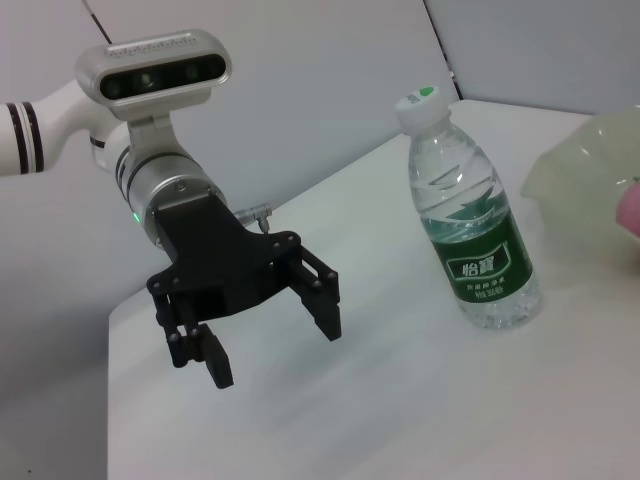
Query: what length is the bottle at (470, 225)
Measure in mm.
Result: Roughly 180 millimeters
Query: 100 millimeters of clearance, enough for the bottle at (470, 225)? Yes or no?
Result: Yes
